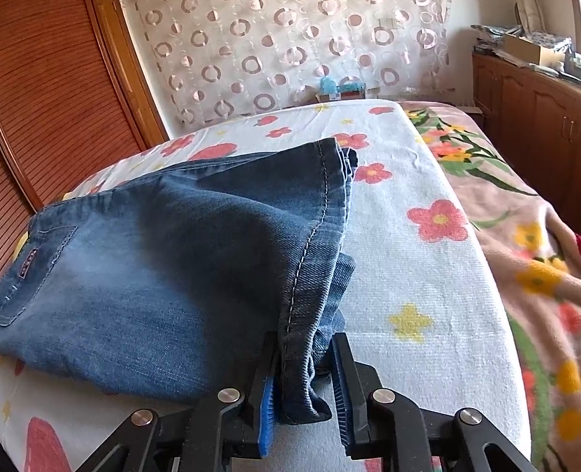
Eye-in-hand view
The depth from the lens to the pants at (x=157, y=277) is 18.2 centimeters.
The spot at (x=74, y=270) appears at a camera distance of 20.4 centimeters.
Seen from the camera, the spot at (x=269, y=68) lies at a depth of 178.6 centimeters.
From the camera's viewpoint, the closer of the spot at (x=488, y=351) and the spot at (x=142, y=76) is the spot at (x=488, y=351).
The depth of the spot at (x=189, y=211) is 20.6 centimeters.
